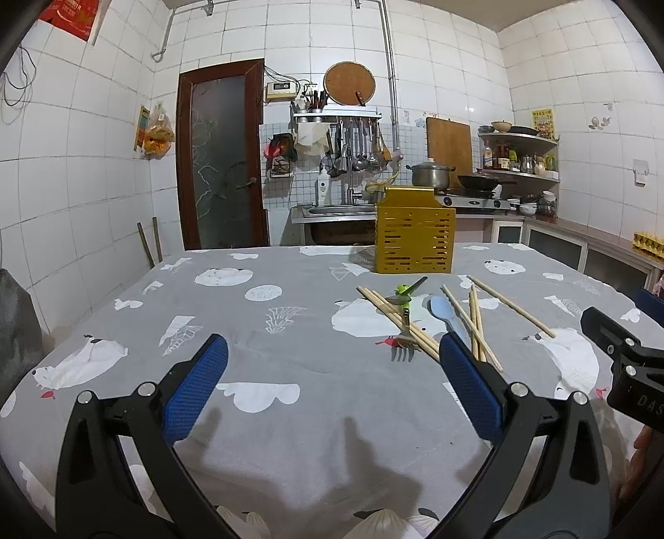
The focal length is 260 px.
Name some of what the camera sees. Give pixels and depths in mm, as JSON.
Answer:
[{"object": "yellow slotted utensil holder", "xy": [414, 236], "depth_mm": 452}, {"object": "green handle", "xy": [402, 289], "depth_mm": 379}, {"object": "light-blue spoon", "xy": [444, 311], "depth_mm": 330}, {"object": "brown door", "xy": [222, 158], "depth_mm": 1546}, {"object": "fork", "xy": [405, 346], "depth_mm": 267}]

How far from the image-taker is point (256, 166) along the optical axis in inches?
62.54

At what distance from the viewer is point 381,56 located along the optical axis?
1.43m

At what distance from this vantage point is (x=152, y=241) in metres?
1.54

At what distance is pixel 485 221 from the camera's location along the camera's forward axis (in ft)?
4.54

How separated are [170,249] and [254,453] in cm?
193.2

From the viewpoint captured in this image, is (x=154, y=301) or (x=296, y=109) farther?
(x=296, y=109)

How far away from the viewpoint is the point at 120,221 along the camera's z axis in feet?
3.75

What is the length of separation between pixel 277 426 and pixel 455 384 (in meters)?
0.15

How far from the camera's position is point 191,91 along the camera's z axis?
132.7cm

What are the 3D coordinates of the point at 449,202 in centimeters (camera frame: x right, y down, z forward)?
(66.8, -35.4, 132.1)

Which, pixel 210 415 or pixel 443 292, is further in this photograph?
pixel 443 292

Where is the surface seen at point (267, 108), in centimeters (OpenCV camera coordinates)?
(-43.6, -105.8, 146.7)

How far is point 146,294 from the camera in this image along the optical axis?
1.242ft

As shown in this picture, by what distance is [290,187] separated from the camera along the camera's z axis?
5.453 feet

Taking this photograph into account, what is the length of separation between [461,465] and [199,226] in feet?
6.30

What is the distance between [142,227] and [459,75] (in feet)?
9.04

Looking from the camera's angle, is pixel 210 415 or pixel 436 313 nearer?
pixel 210 415
